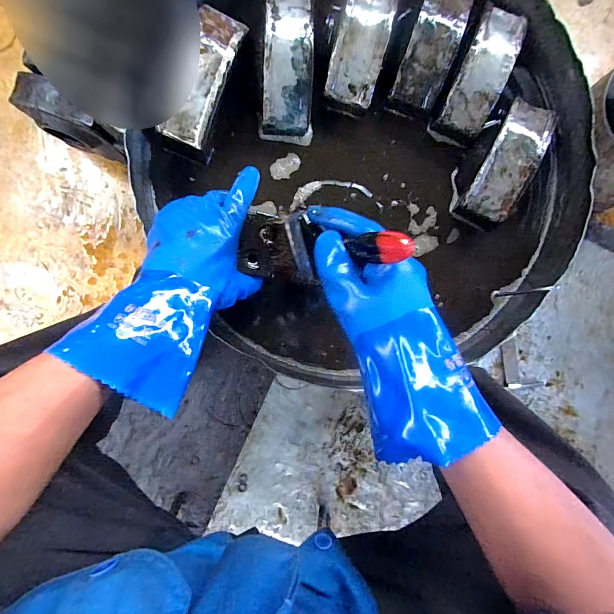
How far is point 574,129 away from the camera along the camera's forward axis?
0.450m

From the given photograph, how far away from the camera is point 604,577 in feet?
0.762

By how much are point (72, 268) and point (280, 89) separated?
26.41 inches

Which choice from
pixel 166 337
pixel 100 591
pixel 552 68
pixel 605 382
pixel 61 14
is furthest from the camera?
pixel 605 382

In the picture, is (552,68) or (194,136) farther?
(552,68)

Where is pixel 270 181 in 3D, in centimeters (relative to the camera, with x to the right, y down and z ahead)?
(-5.0, -17.3, 47.0)

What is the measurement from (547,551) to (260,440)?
645mm

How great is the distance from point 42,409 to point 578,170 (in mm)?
638

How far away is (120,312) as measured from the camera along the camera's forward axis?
303 millimetres

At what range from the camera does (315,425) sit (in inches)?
32.39

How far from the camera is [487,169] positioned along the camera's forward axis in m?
0.430

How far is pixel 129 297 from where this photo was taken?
12.41 inches

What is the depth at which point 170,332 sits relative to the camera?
0.998 ft

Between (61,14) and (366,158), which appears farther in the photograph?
(61,14)

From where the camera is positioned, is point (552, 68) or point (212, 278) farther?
point (552, 68)

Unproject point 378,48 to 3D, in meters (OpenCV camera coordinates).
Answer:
(0.087, -0.317, 0.416)

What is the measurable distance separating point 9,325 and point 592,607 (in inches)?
41.36

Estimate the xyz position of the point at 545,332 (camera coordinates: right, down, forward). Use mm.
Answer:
(595, 63, 860)

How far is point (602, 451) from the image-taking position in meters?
0.908

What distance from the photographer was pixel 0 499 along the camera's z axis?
0.248 meters

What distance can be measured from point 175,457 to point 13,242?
61.9cm

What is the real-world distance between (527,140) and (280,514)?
0.871 m

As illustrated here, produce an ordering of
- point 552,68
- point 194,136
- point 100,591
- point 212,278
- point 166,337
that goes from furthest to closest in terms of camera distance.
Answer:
point 552,68
point 194,136
point 212,278
point 166,337
point 100,591
